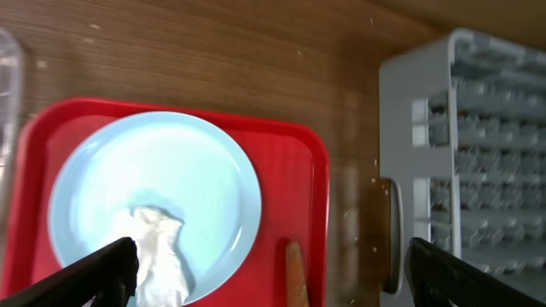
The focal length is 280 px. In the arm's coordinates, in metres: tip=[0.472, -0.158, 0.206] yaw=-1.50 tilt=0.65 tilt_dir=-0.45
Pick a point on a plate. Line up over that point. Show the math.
Plate: pixel (162, 161)
Going straight down, the gripper lands at: (201, 204)
Gap right in the image: about -0.040 m
Gap up in the image: about 0.044 m
Image right, in the arm's axes = (cos(yaw), sin(yaw)) = (cos(-1.50), sin(-1.50)) = (0.071, -0.997)
Image up, in the arm's axes = (-sin(yaw), cos(yaw)) = (0.997, 0.071)
Move = gap right * image right + gap up * image up = -0.040 * (0.071, -0.997) + 0.044 * (0.997, 0.071) = (0.041, 0.043) m
Target = tip + move = (0.472, -0.158) + (0.041, 0.043) = (0.513, -0.115) m
Length of the move = sqrt(0.041^2 + 0.043^2) = 0.059 m
Lined up before the move (within 0.02 m)? 0.059 >= 0.02, so no
